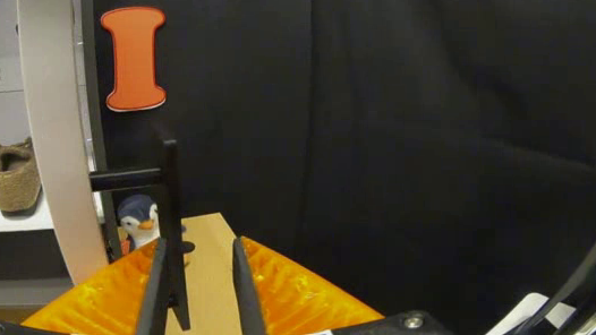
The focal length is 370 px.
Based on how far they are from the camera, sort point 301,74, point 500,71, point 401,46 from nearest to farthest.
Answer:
point 500,71
point 401,46
point 301,74

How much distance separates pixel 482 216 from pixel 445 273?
0.211 meters

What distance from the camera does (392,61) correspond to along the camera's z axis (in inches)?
34.77

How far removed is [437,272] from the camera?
36.59 inches

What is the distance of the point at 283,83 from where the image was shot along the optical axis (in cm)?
103.3

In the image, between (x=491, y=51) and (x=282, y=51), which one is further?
(x=282, y=51)

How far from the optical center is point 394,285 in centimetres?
104.1

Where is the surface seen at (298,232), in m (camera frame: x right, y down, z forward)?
(0.011, 0.267, 1.318)

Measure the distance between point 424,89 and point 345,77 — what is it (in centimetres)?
25.0

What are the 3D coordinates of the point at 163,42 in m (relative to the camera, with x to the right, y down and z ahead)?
(-0.327, -0.353, 0.824)

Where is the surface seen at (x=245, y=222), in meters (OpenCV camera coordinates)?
(-0.161, 0.206, 1.189)

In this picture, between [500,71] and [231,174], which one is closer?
[500,71]

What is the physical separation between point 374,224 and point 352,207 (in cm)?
9.1

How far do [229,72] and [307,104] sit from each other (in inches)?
10.74

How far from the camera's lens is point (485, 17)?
673 millimetres

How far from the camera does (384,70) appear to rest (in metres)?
0.908

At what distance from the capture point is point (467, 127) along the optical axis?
31.19 inches

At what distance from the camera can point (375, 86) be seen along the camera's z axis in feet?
3.094

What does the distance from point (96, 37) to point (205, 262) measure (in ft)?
2.193

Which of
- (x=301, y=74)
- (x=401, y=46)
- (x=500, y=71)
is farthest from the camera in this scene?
(x=301, y=74)

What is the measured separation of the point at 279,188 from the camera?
1185 millimetres

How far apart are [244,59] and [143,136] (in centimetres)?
36.2

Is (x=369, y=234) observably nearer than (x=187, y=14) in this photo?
No
